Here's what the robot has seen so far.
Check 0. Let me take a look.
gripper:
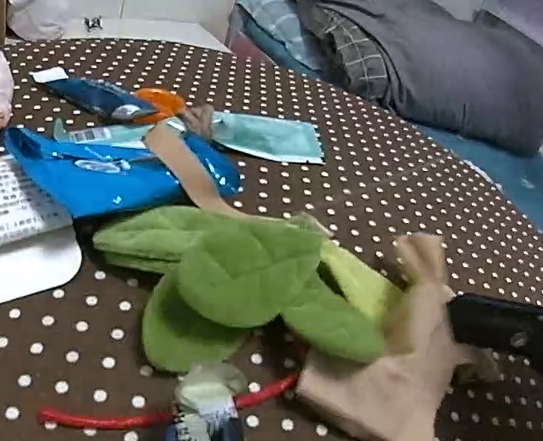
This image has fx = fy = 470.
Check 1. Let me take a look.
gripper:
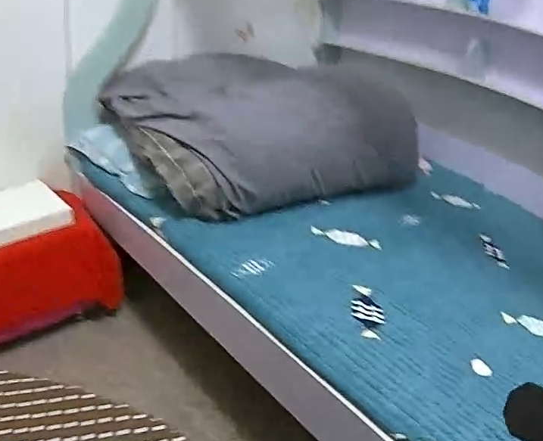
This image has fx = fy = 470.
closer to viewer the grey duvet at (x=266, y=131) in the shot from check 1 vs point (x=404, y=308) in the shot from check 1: point (x=404, y=308) in the shot from check 1
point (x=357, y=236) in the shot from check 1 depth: 1116mm
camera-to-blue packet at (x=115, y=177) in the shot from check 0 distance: 167mm
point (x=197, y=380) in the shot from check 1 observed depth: 1175mm
